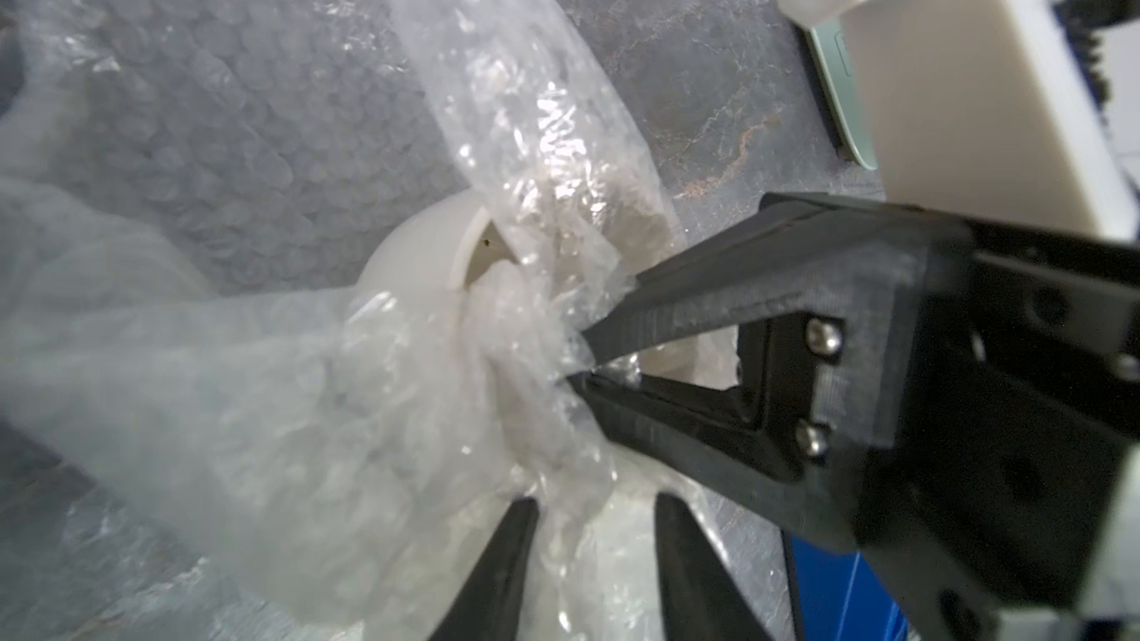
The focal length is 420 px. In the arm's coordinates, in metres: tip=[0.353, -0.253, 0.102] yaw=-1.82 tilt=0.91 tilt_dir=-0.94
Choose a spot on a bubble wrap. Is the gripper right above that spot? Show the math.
Bubble wrap: at (135, 231)
Going straight down, the gripper lands at: (444, 442)
Error right in the image ≈ -0.094 m
Error up in the image ≈ 0.065 m
Image right, in the arm's axes = (cos(yaw), sin(yaw)) = (cos(-1.82), sin(-1.82)) = (-0.247, -0.969)
Image up, in the arm's axes = (-sin(yaw), cos(yaw)) = (0.969, -0.247)
Move = error right * image right + error up * image up = -0.094 * (-0.247, -0.969) + 0.065 * (0.969, -0.247) = (0.086, 0.075) m
New position = tip + move = (0.353, -0.253) + (0.086, 0.075) = (0.439, -0.178) m
Distance to move = sqrt(0.086^2 + 0.075^2) = 0.114 m
Lined up (within 0.02 m)? 0.114 >= 0.02, so no
